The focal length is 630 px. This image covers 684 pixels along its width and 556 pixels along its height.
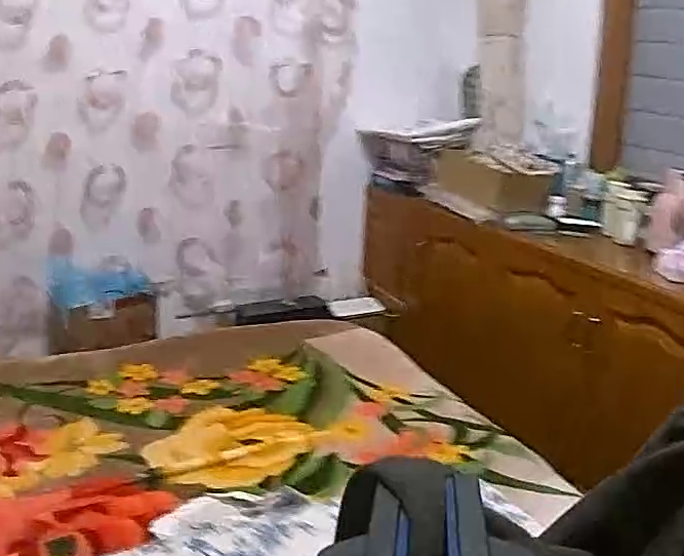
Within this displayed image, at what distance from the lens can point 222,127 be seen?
205.9cm

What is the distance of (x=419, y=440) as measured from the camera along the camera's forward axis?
1.13 m

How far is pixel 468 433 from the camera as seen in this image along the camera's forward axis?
1.17 m

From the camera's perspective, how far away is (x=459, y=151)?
2.00 meters

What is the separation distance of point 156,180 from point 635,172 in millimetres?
1536

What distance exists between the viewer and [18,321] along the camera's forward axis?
6.203ft

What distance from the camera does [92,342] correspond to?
5.793 ft

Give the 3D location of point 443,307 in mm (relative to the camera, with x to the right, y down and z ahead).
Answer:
(326, 93, 2028)

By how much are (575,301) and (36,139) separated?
1.65m

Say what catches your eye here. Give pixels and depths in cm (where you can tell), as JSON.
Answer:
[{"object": "wooden cabinet", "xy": [568, 339], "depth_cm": 156.4}, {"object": "bed", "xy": [198, 431], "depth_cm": 113.6}, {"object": "dark pants", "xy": [635, 544]}]

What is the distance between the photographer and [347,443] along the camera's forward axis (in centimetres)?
111.4

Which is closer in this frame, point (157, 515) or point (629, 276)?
point (157, 515)

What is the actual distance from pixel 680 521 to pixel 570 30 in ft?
6.90

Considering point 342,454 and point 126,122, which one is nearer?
point 342,454

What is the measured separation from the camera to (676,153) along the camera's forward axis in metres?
1.71

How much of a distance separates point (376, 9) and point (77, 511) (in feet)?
6.37

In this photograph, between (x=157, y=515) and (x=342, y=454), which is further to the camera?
(x=342, y=454)

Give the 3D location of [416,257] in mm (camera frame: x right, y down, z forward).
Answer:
(251, -68, 2136)
